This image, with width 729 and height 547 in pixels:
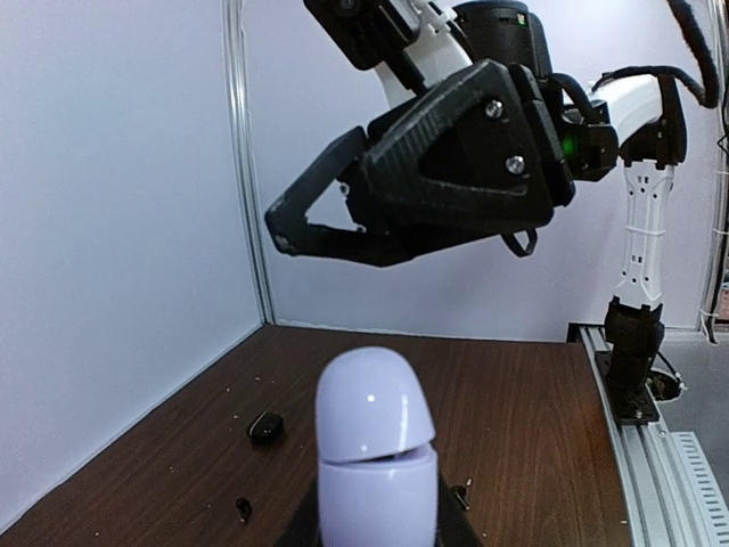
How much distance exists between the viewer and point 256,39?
2.392 feet

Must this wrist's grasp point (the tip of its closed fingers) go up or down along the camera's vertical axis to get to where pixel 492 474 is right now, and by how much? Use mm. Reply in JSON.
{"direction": "down", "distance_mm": 168}

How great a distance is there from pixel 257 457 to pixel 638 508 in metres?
0.468

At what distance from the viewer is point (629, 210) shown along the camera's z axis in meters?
0.422

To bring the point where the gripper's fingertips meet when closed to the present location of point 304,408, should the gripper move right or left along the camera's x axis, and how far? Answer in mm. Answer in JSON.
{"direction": "left", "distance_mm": 108}

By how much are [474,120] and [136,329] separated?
2.130 ft

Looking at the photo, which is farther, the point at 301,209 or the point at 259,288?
the point at 259,288

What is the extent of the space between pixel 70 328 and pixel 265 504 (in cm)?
38.6

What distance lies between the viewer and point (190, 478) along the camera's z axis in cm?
41.8

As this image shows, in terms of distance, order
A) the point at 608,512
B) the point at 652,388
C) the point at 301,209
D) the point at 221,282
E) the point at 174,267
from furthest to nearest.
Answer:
the point at 221,282
the point at 174,267
the point at 652,388
the point at 608,512
the point at 301,209

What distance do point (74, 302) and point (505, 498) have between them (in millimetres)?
638

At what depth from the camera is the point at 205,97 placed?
2.293 ft

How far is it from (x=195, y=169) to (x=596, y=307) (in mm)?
856

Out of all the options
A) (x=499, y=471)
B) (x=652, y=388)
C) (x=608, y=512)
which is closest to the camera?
(x=608, y=512)

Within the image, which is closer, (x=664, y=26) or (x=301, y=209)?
(x=301, y=209)

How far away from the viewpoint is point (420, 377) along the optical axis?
0.620 m

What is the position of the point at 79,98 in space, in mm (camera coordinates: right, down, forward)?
(-461, -291, 427)

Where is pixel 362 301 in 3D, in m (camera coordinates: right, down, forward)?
(-0.026, 0.035, 0.851)

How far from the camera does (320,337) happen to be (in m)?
0.797

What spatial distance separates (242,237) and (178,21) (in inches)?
20.26

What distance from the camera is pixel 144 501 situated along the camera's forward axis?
0.369 m

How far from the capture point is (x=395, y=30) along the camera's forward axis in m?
0.141

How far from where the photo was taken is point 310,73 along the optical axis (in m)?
0.722

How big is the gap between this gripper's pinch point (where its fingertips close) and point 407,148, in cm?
8.9

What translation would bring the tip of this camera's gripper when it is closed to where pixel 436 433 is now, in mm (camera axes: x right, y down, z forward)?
(82, 145, 389)

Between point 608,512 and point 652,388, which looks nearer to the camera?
point 608,512

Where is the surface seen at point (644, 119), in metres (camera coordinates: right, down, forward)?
(0.278, -0.171, 0.302)
